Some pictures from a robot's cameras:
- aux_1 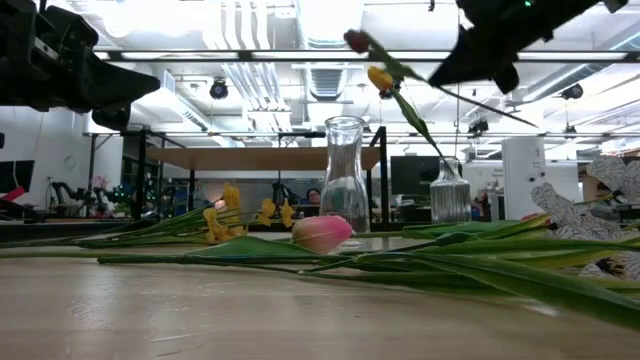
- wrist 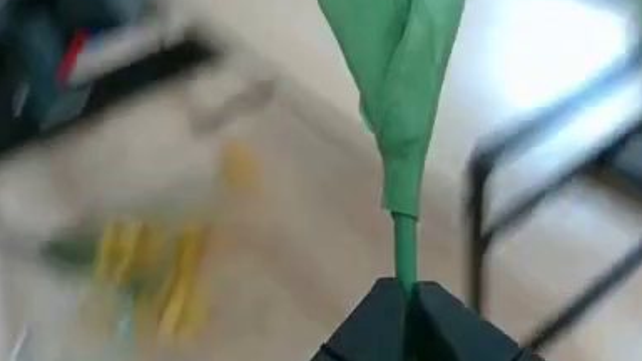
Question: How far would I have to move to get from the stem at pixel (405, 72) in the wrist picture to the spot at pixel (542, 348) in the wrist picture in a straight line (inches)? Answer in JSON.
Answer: {"estimate_in": 10.9}

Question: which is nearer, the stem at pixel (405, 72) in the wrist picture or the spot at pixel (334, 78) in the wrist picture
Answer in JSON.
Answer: {"estimate": "stem at pixel (405, 72) in the wrist picture"}

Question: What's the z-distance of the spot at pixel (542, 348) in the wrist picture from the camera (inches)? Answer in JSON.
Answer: {"estimate_in": 12.7}

